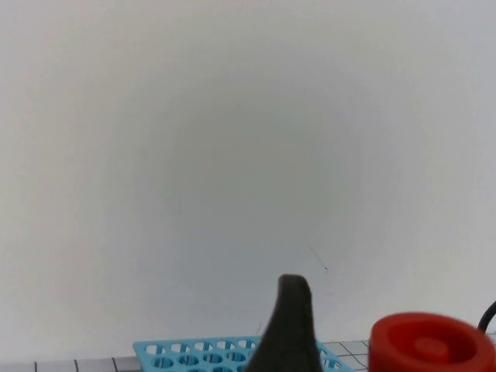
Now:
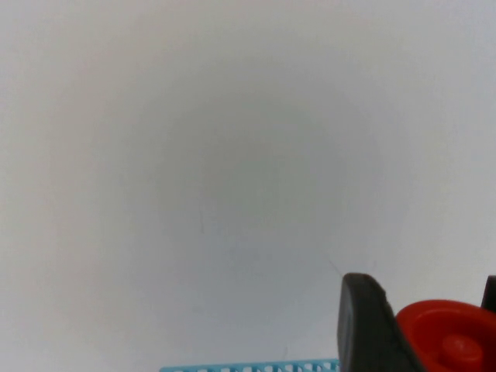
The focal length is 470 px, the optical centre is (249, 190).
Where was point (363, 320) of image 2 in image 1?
on the gripper
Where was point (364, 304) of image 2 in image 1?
on the gripper
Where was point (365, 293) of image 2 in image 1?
on the gripper
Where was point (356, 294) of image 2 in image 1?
on the gripper
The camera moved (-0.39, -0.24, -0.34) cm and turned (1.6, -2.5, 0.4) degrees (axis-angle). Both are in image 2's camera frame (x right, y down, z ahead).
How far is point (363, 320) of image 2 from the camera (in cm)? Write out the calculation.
In image 1: it moves with the camera, so can't triangulate
Depth by eye ~ 8.9 cm
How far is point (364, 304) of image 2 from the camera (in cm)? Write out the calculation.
In image 1: it moves with the camera, so can't triangulate
Depth by eye ~ 9.5 cm
